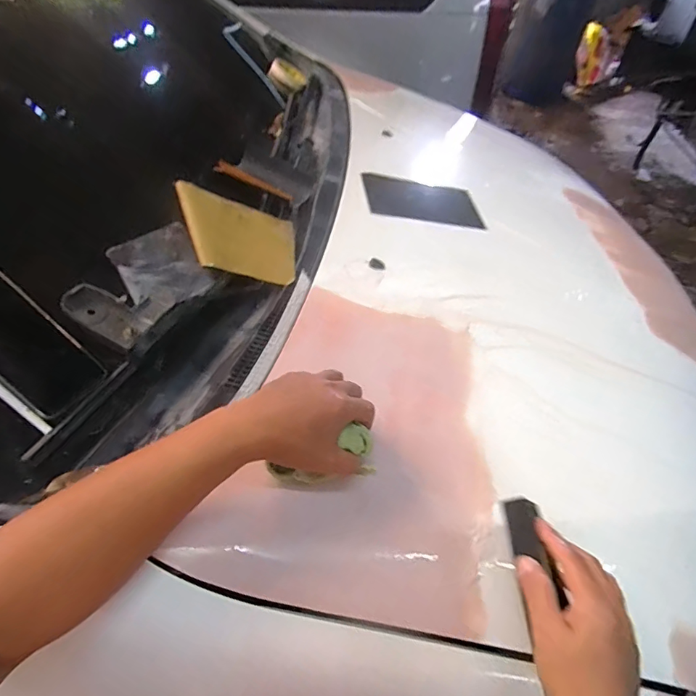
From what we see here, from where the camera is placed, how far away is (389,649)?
598 millimetres

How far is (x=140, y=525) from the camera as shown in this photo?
0.354 m

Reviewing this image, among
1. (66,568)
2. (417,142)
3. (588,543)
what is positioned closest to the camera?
(66,568)

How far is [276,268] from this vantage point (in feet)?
2.287

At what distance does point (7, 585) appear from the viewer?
0.306 m

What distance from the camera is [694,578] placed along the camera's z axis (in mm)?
557

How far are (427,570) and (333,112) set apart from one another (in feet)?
3.532

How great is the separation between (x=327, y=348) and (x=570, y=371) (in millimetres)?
369

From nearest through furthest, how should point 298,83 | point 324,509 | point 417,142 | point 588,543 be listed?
1. point 324,509
2. point 588,543
3. point 417,142
4. point 298,83

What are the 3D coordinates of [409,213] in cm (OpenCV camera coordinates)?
(11.2, -24.4, 86.6)

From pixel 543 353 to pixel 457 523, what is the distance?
1.084 ft

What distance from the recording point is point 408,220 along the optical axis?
850 millimetres

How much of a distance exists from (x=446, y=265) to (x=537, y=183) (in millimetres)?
542

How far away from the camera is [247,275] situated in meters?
0.666

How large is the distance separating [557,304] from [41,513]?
2.471 ft

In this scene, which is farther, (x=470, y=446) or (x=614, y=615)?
(x=470, y=446)

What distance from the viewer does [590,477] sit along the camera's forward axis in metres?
0.599

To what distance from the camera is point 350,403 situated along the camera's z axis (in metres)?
0.453

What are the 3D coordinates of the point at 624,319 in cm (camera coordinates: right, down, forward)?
(46.7, -4.8, 80.7)

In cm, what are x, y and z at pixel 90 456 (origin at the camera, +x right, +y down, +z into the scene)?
(-25.6, 10.8, 46.4)

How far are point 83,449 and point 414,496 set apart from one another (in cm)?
34.3

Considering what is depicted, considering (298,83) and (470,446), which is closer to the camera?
(470,446)

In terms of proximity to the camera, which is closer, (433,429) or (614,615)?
(614,615)
